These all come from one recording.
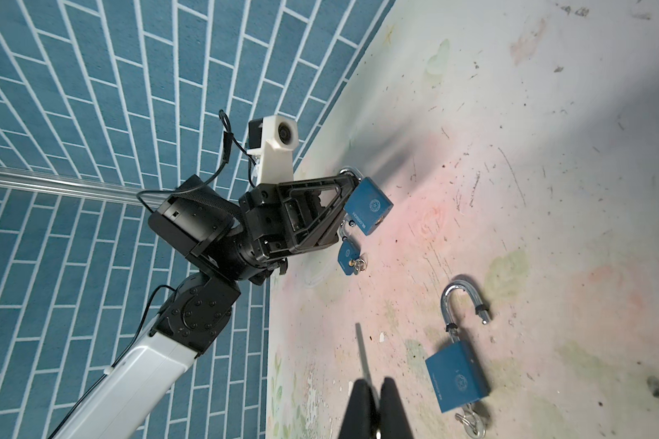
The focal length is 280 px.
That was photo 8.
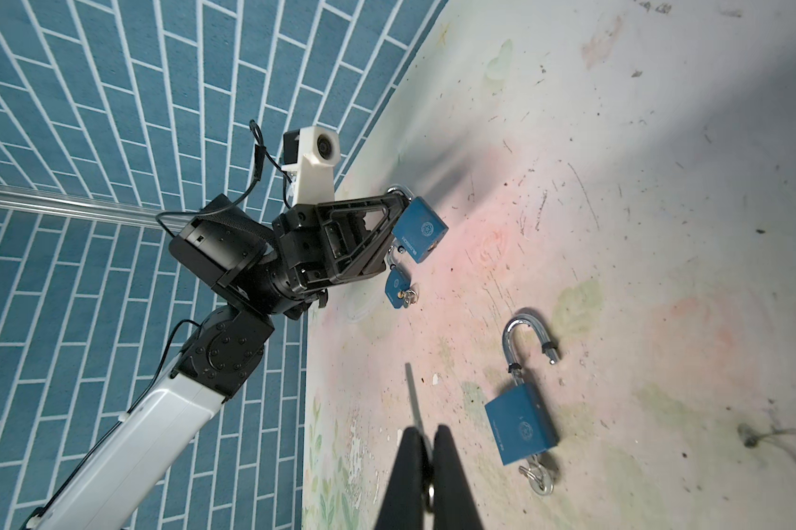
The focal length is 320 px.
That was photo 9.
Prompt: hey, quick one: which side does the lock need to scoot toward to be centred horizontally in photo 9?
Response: Left

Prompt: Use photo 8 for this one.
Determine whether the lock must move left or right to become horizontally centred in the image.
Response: Left

